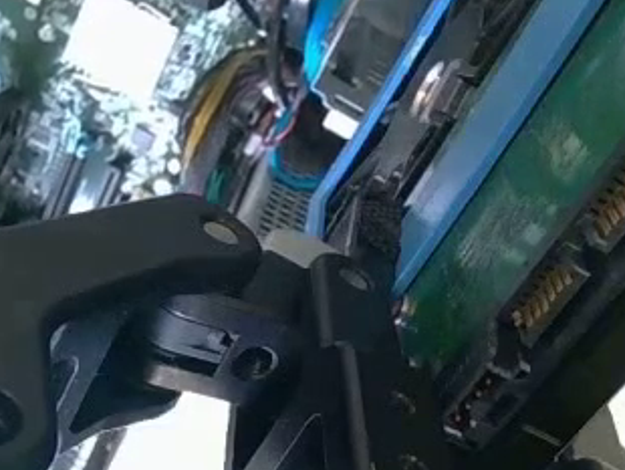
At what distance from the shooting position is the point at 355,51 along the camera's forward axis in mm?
285

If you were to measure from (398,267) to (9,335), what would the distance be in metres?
0.072

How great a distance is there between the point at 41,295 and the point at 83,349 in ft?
0.046

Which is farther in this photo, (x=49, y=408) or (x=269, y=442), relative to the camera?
(x=269, y=442)

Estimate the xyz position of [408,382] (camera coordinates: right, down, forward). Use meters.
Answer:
(0.011, 0.017, 0.092)

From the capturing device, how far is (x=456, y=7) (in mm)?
173

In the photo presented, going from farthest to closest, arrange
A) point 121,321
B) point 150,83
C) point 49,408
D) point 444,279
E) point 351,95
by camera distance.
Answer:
point 150,83
point 351,95
point 444,279
point 121,321
point 49,408

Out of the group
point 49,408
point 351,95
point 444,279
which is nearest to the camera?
point 49,408

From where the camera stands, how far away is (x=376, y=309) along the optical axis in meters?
0.108

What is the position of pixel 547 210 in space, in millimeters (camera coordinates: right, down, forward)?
(31, -3, 104)

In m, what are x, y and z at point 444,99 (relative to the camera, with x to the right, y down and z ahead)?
(0.026, -0.026, 0.156)

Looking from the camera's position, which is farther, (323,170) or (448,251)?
(323,170)

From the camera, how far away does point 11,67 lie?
16.80 inches

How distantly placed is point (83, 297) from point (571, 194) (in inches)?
2.36

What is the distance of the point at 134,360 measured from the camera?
10.2 cm

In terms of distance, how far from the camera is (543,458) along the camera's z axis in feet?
0.345

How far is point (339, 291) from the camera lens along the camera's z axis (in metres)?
0.109

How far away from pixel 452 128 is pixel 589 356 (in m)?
0.061

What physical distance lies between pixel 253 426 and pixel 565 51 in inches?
2.75

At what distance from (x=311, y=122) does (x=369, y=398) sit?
27.1 centimetres

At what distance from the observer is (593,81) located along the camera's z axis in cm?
10.8

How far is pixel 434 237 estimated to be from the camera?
12.9 cm

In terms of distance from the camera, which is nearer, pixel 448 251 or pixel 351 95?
pixel 448 251
